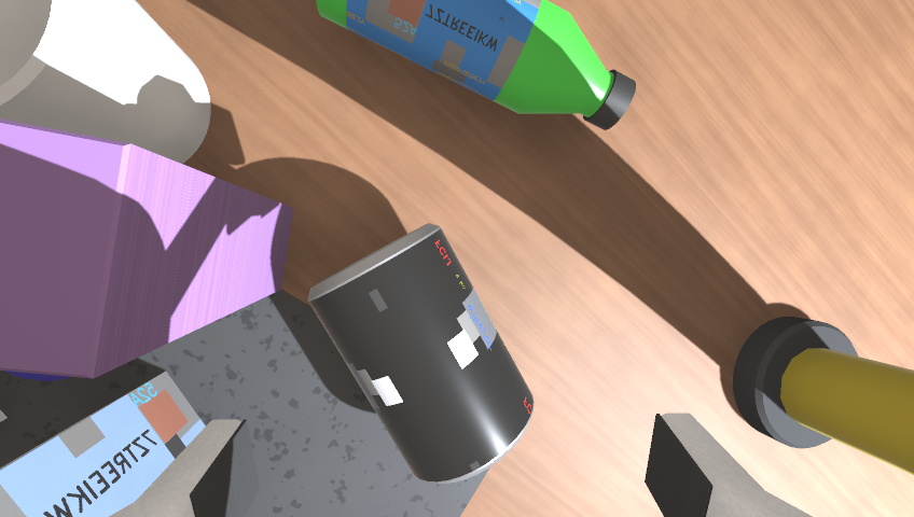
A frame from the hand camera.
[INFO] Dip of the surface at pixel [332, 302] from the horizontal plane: 39°
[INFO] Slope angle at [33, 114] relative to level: 89°
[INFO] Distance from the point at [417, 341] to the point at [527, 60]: 146 mm
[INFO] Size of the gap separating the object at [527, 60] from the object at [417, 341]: 79 mm
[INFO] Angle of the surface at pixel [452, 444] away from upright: 74°
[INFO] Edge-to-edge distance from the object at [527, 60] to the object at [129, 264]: 97 mm
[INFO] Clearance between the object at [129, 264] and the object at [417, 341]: 21 mm
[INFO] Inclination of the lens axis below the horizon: 79°
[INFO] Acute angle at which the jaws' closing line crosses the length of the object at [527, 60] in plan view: 23°
